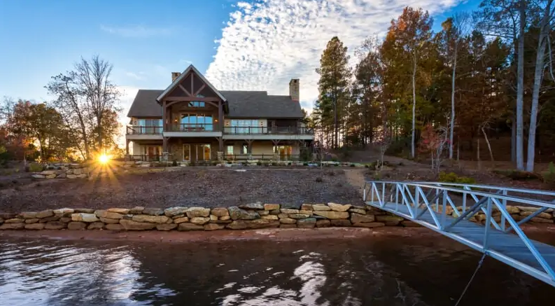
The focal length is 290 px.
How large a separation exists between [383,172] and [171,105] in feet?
61.9

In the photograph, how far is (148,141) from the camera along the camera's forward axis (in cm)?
2619

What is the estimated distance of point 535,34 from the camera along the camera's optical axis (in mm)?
16372

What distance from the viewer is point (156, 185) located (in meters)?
13.8

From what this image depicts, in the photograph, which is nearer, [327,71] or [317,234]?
[317,234]

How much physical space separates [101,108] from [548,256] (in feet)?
91.9

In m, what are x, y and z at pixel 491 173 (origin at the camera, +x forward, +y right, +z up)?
(15.70, 11.58, -1.10)

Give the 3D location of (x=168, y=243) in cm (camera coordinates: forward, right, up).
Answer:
(875, -329, -272)

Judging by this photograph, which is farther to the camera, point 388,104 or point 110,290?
point 388,104

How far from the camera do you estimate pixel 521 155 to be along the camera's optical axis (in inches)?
675

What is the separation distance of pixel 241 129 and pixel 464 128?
73.8 feet

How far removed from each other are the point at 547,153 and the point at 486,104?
9833 millimetres

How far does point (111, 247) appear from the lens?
328 inches

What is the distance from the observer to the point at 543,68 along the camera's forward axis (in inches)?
650

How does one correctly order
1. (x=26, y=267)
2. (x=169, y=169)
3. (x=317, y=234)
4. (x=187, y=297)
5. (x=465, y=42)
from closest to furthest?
(x=187, y=297), (x=26, y=267), (x=317, y=234), (x=169, y=169), (x=465, y=42)

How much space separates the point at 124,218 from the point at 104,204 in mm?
2249

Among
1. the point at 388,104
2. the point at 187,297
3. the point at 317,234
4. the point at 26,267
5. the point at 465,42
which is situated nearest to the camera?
the point at 187,297

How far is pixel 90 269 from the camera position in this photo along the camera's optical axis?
6.60 meters

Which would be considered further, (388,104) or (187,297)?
(388,104)

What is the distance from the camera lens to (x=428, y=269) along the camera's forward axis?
6.54m

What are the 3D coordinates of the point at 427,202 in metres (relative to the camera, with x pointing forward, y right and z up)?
(5.97, 3.08, -1.02)

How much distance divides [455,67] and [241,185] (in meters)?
23.7

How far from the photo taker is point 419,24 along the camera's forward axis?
27.0m
